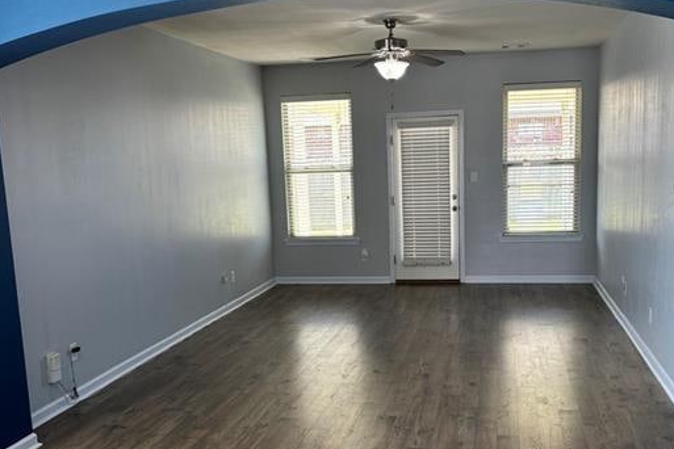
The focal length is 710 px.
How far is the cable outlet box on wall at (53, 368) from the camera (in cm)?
428.5
